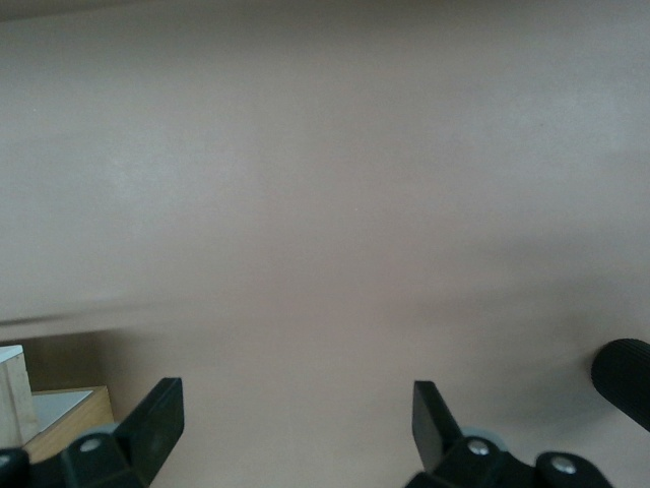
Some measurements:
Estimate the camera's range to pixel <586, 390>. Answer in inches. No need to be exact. 22 in.
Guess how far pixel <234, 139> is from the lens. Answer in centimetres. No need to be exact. 53 cm.
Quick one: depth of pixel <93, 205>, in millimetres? 545 mm.
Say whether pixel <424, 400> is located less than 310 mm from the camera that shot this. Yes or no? Yes.
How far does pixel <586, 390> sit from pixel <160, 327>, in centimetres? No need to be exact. 62 cm.
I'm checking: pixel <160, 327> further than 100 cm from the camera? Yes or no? No.
